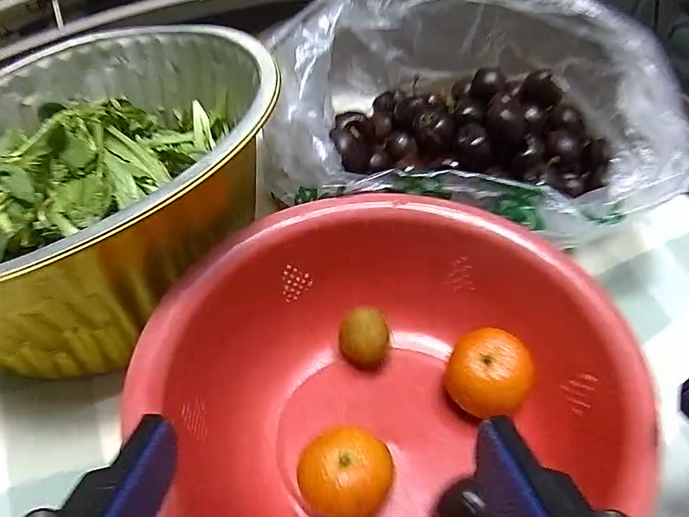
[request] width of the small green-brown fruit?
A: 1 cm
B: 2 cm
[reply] B
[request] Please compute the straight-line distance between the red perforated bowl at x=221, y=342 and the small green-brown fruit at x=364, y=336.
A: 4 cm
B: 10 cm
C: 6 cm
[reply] C
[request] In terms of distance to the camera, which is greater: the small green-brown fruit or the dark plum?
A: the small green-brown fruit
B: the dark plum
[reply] A
